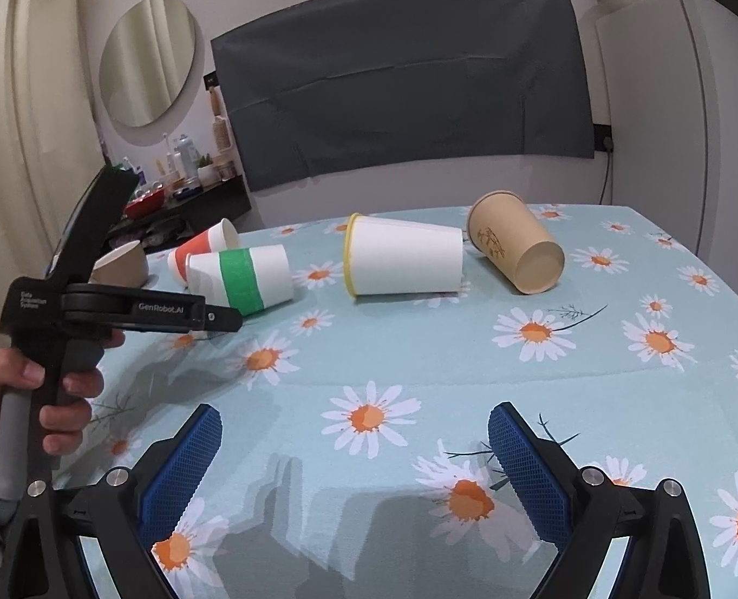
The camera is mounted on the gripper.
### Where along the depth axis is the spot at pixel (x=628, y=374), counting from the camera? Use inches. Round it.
About 6 inches.

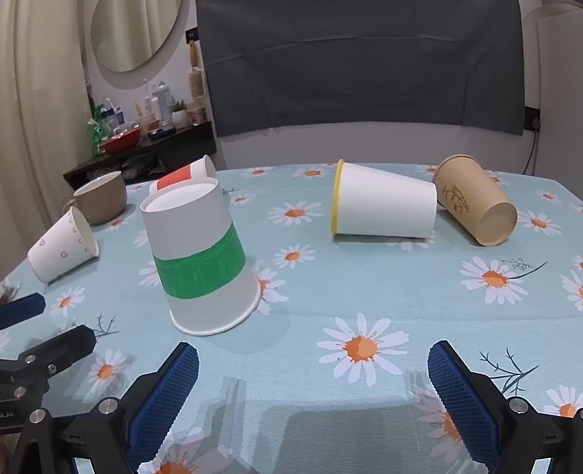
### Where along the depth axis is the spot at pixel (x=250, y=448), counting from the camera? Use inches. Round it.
About 5 inches.

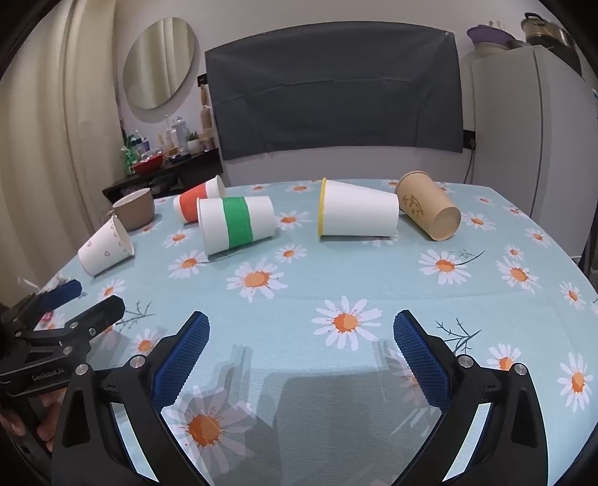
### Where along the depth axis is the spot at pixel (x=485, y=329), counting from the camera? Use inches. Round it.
About 5 inches.

